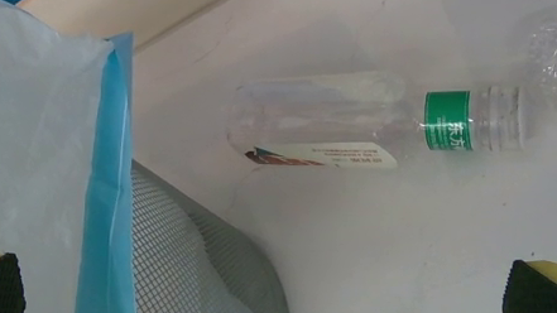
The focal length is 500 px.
Q: How far does the arm still need to advance before the fingertips are even with the bin at (209, 307)? Give it in cm. Round it. Answer in JSON.
A: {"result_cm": 13}
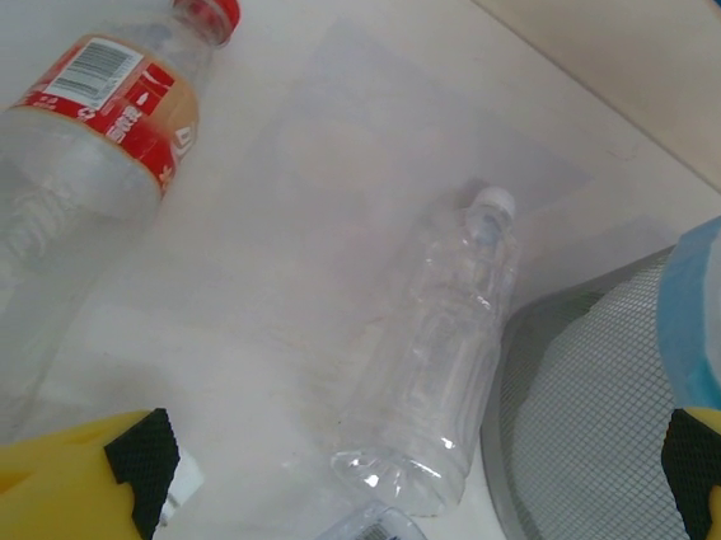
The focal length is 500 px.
Q: How far does the arm still need to advance before the fingertips are even with the red-capped bottle at (89, 135)? Give it in cm. Round it. Answer in JSON.
A: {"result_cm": 11}
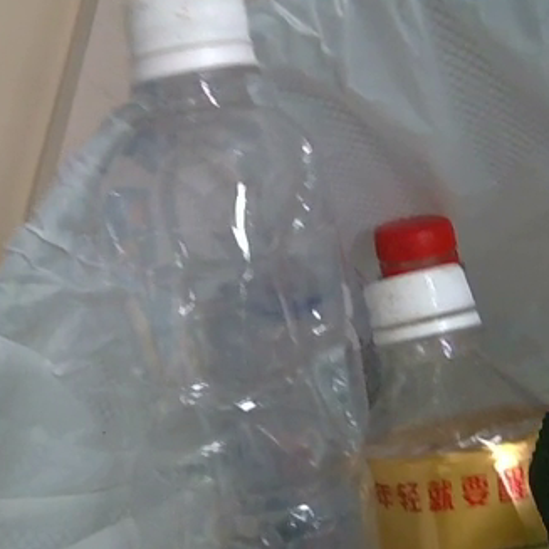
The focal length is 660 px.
Q: How far does the arm still need to advance before the fingertips are even with the orange label at (454, 526)? Give it in cm. Round it. Answer in JSON.
A: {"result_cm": 4}
